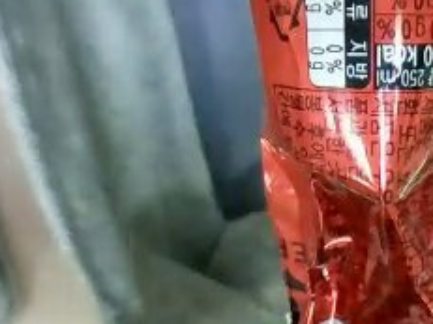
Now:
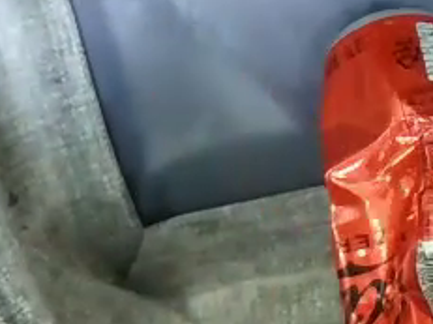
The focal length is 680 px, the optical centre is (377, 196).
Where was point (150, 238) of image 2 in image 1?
[232, 231]
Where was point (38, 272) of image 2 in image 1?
[130, 254]
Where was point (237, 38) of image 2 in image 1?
hidden
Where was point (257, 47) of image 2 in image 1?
hidden
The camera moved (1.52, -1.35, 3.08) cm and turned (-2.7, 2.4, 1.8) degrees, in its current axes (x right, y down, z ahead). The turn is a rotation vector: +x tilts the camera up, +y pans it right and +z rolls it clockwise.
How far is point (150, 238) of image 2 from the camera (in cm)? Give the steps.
In image 1: (232, 231)
Lens distortion: too large to triangulate
Estimated depth ≈ 27.2 cm
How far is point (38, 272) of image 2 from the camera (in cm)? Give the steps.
In image 1: (130, 254)
Lens distortion: too large to triangulate
Estimated depth ≈ 23.5 cm
